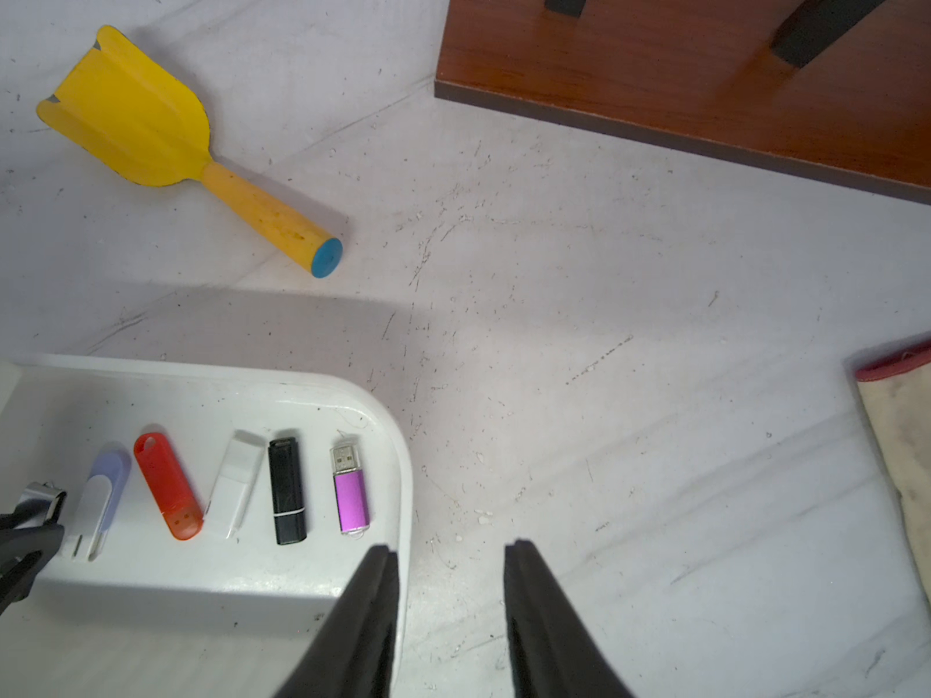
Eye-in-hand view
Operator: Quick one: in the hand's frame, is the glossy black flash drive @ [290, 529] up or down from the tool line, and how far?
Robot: 0.108 m down
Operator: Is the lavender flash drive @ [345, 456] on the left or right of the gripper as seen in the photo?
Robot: left
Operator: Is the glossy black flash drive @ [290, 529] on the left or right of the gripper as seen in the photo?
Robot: left
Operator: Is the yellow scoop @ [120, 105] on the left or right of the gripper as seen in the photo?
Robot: left
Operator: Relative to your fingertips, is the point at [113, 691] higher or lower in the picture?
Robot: lower
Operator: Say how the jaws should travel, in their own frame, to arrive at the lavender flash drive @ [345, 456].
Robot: 0.066 m left; 0.078 m down; 0.123 m forward
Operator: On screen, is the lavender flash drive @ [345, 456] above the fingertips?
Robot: yes
